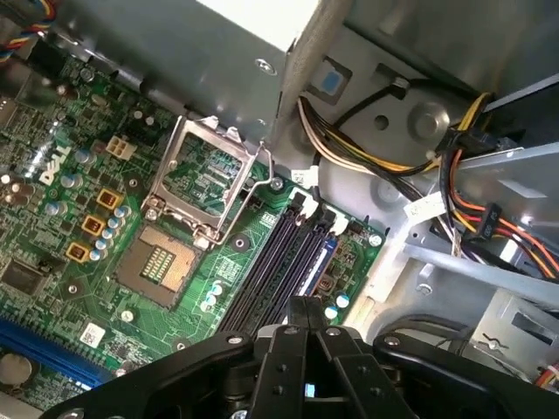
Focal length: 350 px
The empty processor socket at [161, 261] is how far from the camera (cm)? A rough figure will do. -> 21 cm or so.
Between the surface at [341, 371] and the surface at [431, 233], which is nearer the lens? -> The surface at [341, 371] is nearer the lens.
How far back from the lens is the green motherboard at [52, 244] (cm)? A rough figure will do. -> Approximately 21 cm.
